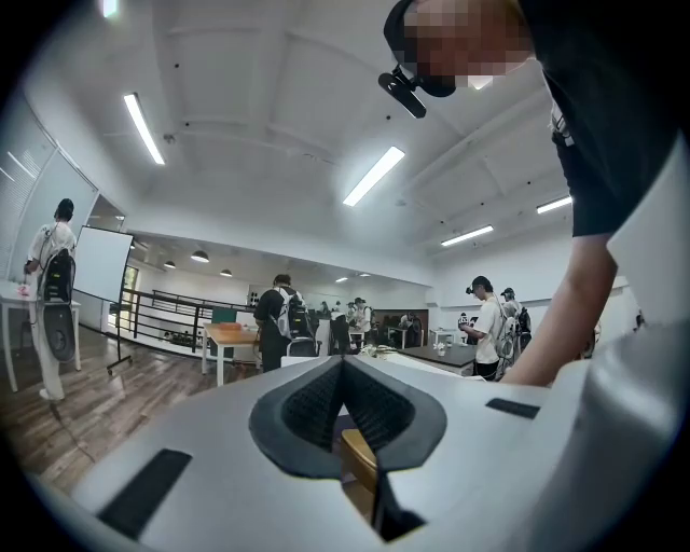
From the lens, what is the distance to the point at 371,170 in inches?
70.78

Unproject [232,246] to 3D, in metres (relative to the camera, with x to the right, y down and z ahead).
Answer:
(-2.113, -0.583, 2.767)

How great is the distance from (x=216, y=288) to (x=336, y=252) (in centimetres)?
546.4

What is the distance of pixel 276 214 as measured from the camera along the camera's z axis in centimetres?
324.3

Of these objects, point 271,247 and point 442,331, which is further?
point 442,331

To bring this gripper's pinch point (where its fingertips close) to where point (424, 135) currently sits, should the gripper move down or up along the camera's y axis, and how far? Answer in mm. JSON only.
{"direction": "up", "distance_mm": 2211}

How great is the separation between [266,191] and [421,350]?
4051 mm

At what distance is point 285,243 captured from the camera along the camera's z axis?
324.8 centimetres

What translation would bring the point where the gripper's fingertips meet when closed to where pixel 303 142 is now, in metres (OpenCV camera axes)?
(-0.668, -2.327, 2.165)

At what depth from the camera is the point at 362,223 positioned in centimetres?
429.4

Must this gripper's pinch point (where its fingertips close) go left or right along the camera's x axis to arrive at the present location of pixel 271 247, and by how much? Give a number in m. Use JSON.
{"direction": "left", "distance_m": 1.436}

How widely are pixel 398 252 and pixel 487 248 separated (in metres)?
2.764

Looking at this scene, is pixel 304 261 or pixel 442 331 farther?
pixel 442 331

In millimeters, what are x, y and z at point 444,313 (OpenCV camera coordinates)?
(3542, 1270, 5059)

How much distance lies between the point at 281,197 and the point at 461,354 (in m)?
4.225

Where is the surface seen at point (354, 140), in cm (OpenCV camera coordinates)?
(18.8, -219.9, 218.6)

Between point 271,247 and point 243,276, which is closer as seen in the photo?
point 271,247

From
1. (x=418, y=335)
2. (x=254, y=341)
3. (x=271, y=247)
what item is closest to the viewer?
(x=254, y=341)

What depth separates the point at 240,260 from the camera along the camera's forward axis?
606.7cm

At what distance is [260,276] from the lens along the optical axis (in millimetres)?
6401

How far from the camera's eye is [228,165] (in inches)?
99.95

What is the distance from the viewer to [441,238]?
4405 millimetres

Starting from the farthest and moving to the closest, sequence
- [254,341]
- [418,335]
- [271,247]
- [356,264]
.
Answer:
1. [418,335]
2. [356,264]
3. [271,247]
4. [254,341]

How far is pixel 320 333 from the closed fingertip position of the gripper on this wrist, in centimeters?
323.1

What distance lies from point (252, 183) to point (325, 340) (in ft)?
12.182

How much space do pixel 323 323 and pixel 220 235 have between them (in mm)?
2665

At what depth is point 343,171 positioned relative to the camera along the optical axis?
9.282 ft
